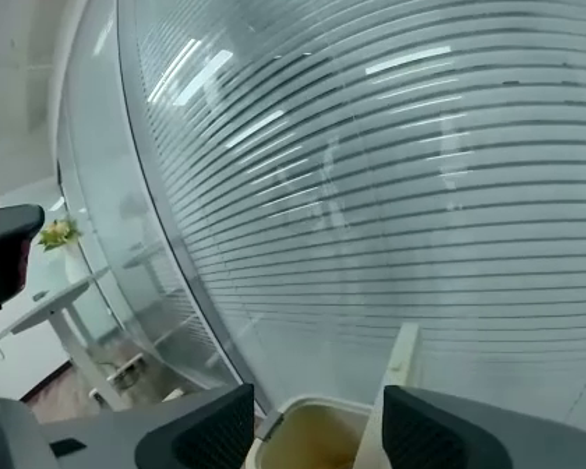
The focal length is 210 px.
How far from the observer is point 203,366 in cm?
76.9

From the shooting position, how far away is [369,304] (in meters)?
0.31

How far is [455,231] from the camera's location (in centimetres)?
20.8

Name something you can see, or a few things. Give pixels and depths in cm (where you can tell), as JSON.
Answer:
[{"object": "bin", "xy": [296, 457], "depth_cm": 29.4}, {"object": "upright lid", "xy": [377, 457]}]

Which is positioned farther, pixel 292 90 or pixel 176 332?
pixel 176 332

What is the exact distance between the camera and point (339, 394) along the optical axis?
1.371 feet

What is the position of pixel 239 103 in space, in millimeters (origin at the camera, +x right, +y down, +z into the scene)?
(-90, -213, 328)

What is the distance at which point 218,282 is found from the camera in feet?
1.75

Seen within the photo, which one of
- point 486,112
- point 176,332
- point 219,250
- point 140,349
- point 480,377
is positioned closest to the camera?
point 486,112

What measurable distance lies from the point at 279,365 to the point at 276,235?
37.1 centimetres

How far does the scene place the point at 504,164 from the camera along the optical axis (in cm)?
15.8

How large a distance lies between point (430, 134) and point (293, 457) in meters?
0.60

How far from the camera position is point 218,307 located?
0.57 metres

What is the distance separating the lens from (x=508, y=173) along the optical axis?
157 millimetres

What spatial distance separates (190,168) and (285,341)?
447mm

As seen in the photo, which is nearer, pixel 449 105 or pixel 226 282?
pixel 449 105

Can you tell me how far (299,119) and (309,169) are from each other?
71 millimetres

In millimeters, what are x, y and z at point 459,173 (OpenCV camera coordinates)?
(179, -75, 191)
